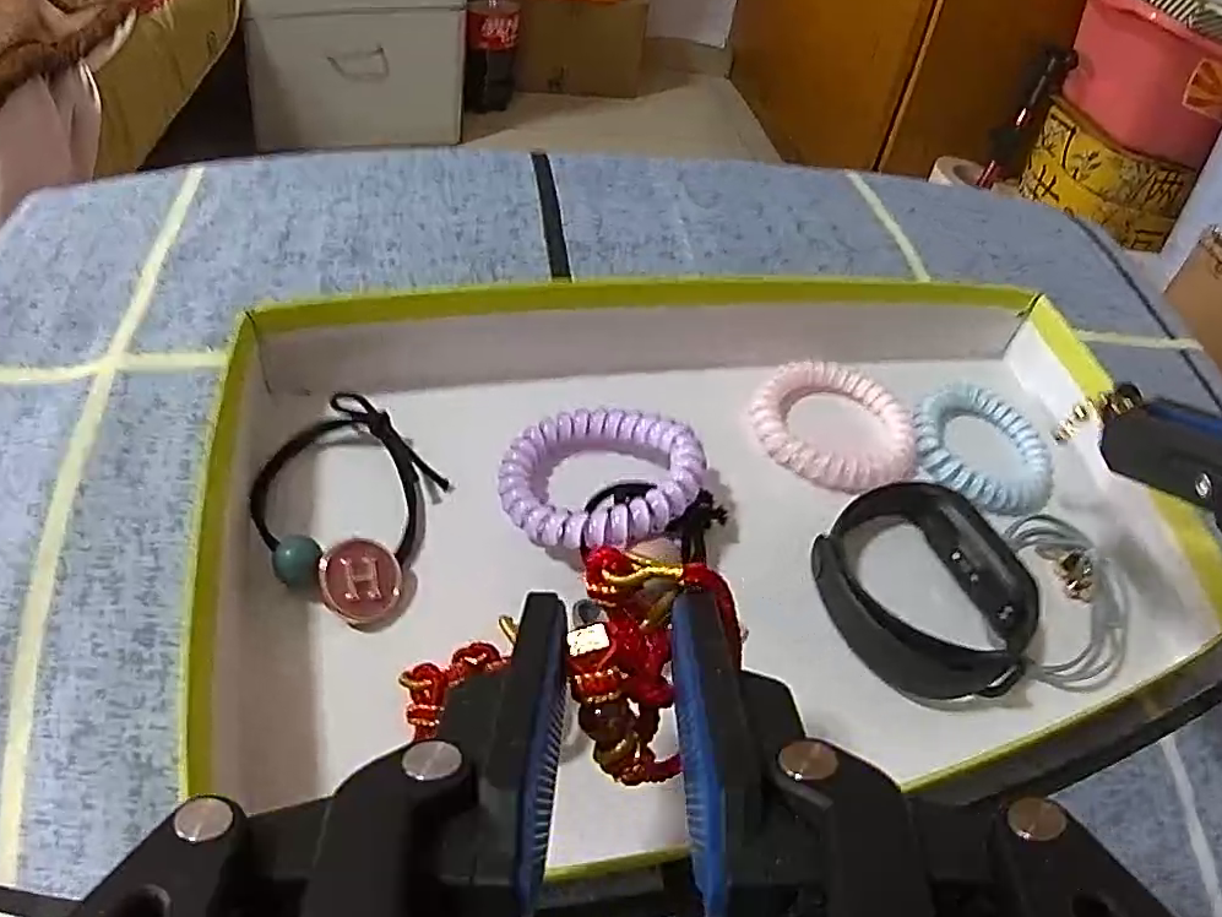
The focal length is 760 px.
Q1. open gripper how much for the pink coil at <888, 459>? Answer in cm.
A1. 5.4 centimetres

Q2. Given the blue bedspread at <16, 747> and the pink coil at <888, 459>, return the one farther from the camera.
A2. the pink coil

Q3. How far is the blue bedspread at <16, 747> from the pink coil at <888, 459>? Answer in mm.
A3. 251 millimetres

